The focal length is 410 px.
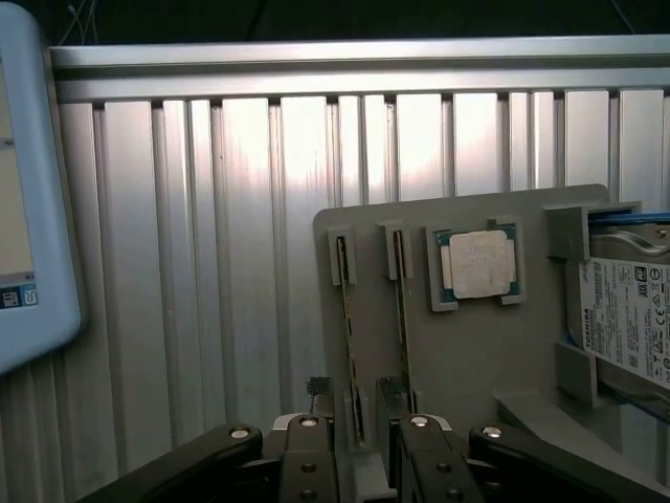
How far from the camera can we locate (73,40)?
1061 mm

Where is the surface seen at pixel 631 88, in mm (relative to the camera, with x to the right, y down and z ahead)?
(212, -120, 290)

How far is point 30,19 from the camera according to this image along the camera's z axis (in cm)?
25.1

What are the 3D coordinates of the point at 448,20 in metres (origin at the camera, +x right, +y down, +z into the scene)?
(0.299, -0.616, 1.065)

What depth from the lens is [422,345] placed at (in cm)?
28.4

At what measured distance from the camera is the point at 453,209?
0.28 m

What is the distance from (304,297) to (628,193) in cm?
24.4

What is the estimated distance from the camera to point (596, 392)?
253 mm

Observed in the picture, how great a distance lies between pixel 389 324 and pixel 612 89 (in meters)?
0.23

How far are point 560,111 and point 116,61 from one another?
0.31 m

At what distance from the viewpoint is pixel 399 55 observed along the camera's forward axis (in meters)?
0.28

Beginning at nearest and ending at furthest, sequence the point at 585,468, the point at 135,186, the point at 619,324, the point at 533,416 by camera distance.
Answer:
1. the point at 585,468
2. the point at 619,324
3. the point at 533,416
4. the point at 135,186

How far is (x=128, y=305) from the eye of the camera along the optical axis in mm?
285

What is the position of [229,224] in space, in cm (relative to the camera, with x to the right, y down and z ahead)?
(-7.2, -2.2, 28.5)

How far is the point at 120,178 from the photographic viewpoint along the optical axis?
28.1cm

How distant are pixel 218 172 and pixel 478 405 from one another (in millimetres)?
245

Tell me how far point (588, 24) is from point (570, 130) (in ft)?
3.64

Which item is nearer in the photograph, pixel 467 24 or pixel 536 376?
pixel 536 376

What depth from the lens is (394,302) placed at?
11.10 inches

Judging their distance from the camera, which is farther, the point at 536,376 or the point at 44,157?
the point at 536,376

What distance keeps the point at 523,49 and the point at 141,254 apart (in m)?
0.30

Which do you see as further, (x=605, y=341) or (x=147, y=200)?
(x=147, y=200)

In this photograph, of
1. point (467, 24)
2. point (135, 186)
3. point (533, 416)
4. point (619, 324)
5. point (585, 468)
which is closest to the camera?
point (585, 468)
